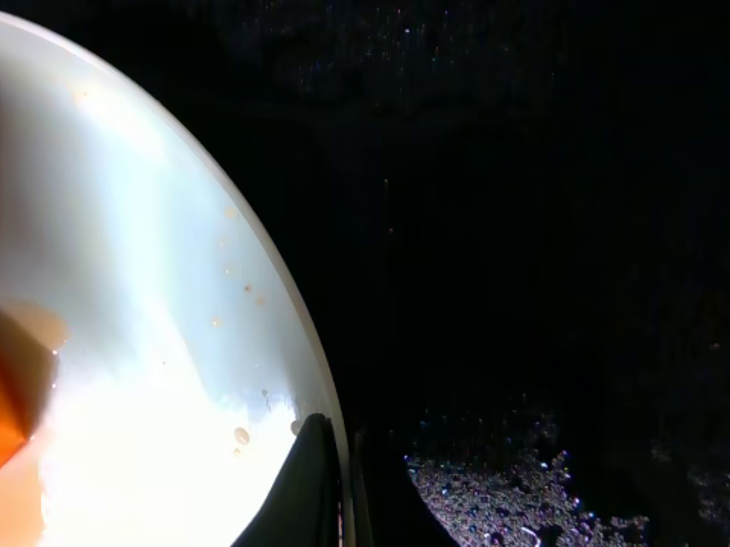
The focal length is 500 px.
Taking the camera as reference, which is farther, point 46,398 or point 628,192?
point 46,398

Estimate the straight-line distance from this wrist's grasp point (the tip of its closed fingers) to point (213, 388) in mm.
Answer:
28

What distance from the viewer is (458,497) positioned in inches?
3.99

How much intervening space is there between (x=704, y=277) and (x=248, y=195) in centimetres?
8.4

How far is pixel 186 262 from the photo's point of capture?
98 mm

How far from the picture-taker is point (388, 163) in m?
0.094

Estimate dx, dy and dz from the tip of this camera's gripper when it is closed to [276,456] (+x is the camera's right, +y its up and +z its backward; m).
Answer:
(-0.012, -0.005, -0.009)

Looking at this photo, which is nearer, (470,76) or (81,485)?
(470,76)

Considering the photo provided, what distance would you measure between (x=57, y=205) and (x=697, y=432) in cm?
13.3

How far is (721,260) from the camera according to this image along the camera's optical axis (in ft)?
0.287

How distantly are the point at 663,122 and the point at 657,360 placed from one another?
4.1 cm

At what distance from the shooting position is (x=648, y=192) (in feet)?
0.289

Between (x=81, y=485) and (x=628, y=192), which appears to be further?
(x=81, y=485)

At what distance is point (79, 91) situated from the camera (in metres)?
0.094

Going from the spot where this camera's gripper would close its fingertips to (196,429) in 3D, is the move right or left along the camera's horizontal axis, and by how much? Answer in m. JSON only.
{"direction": "left", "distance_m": 0.030}

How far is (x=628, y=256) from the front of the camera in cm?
9.0

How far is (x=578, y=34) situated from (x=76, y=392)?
125mm

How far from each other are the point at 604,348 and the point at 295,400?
5.9 centimetres

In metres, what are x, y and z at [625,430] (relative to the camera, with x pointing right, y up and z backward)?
(0.048, -0.029, -0.094)

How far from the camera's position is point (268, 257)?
9.5 cm

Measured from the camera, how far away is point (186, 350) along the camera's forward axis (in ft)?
0.336

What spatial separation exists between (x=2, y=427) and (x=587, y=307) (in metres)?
0.124

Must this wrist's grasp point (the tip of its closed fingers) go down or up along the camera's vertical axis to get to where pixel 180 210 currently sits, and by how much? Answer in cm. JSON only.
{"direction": "up", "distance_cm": 4.7}

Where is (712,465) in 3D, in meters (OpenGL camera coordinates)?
(0.062, -0.034, -0.092)

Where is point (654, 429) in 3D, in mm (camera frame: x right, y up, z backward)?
(52, -28, -93)
